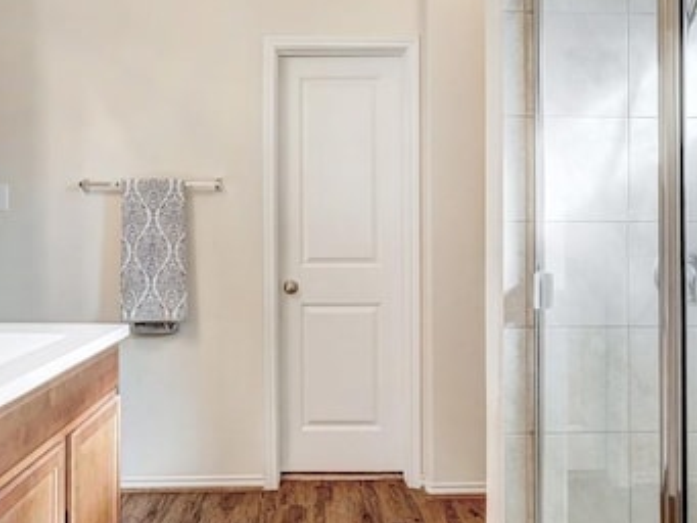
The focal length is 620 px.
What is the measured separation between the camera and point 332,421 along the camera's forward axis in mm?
2972

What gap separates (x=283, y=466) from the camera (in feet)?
9.71

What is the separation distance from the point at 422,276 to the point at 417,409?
24.0 inches

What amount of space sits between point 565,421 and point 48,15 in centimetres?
271

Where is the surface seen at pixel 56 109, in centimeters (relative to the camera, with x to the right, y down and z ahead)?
(-134, -69, 278)

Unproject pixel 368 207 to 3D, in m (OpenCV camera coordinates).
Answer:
(0.09, -0.26, 2.95)

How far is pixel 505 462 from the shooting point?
1.75 meters

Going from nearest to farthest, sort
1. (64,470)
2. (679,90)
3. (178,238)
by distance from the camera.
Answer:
(679,90), (64,470), (178,238)

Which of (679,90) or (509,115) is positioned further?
(509,115)

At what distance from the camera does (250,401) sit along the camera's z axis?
112 inches

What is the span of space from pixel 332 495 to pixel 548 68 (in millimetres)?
2010

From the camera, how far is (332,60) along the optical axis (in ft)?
9.60

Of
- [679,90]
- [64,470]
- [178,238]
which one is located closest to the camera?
[679,90]

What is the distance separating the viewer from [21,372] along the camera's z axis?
127 cm

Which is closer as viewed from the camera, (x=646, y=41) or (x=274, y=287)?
(x=646, y=41)

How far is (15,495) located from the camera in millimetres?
1268

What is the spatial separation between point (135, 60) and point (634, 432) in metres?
2.48

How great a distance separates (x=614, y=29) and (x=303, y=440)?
2.21 meters

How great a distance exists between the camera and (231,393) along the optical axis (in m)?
2.84

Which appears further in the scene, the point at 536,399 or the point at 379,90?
the point at 379,90

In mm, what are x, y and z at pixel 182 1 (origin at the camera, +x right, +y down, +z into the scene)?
(-758, -1188, 2793)

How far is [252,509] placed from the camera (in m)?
2.64

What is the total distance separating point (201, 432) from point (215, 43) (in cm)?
178
